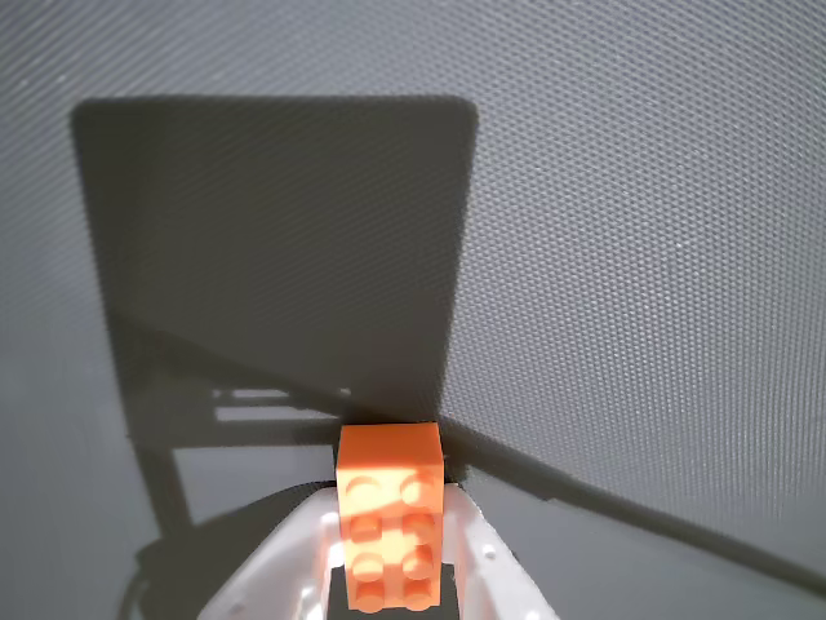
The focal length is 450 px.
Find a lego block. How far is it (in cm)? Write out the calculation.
Location: (389, 530)
Edges: (340, 520), (442, 516)
Apparent size = √((442 − 340)² + (520 − 516)²) = 102 px
Actual size ≈ 1.9 cm
Depth = focal length × actual size / apparent size = 450 × 1.9 / 102 = 8.4 cm
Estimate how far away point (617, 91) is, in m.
0.067
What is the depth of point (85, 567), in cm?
10.6
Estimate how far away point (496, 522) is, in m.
0.098
